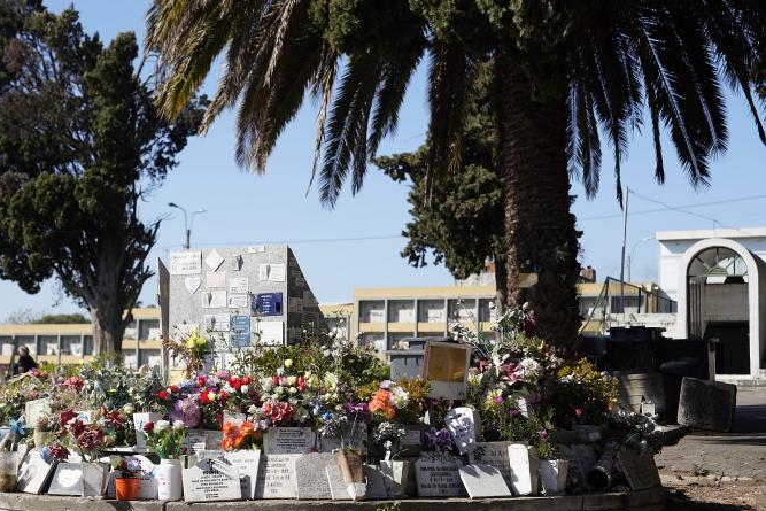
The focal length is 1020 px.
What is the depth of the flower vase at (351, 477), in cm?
682.8
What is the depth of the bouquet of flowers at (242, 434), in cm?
717.6
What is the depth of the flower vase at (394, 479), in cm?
698.4
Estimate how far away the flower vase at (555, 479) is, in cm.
733.2
